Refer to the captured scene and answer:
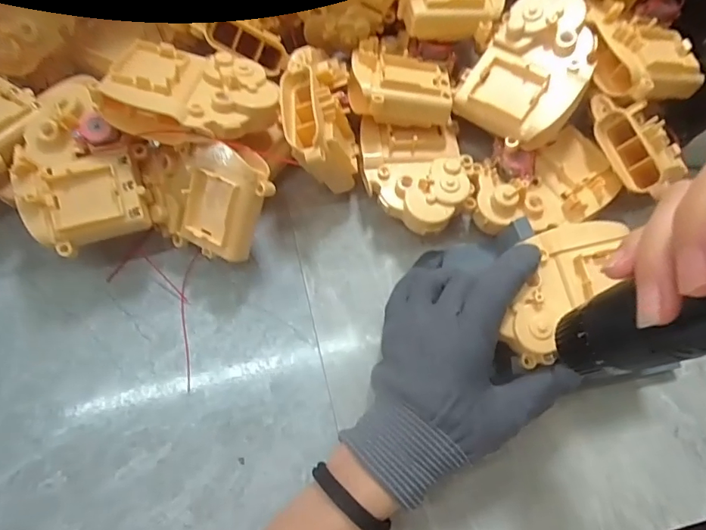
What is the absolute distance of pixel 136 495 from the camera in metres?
0.29

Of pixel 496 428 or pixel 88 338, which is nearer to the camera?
pixel 496 428

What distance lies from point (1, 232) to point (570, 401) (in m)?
0.40

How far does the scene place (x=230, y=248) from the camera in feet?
0.96

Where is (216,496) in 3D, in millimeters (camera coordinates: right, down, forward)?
(-83, 141, 292)

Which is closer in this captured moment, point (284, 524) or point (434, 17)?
point (284, 524)

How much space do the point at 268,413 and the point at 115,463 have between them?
9.9cm

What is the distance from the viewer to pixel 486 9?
0.31 meters

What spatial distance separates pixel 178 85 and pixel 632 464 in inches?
14.44

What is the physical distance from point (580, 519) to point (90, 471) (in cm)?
30.5

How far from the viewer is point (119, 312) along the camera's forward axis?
1.073 feet

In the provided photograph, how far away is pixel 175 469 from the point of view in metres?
0.30

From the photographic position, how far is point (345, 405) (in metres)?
0.31

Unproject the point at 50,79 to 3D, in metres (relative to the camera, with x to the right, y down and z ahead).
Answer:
(-0.229, -0.140, 0.362)

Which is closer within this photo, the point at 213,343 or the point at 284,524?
the point at 284,524

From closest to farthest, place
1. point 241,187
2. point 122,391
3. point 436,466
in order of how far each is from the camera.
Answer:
1. point 436,466
2. point 241,187
3. point 122,391

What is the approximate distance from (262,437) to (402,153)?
20.9cm

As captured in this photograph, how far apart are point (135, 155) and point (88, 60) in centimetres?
10.8

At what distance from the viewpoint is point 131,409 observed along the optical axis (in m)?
0.31

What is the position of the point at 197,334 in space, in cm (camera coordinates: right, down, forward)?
(-10.5, 4.7, 32.2)

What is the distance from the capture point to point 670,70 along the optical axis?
30.0 cm

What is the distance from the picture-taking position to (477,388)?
0.25 meters

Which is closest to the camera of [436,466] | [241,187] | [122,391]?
[436,466]
